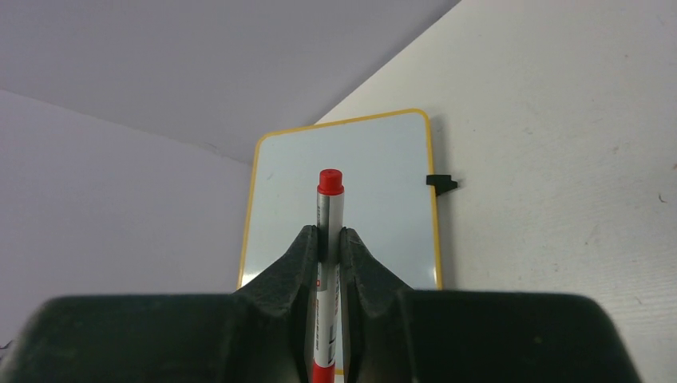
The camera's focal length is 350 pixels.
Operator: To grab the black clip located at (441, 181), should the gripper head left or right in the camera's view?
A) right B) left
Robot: A
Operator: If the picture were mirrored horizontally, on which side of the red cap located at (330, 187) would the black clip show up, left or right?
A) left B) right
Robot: A
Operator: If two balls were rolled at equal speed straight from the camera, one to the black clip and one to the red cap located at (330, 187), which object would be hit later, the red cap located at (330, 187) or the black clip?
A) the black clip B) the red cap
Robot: A
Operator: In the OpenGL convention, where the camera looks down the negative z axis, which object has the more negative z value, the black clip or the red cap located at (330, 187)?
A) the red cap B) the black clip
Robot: B
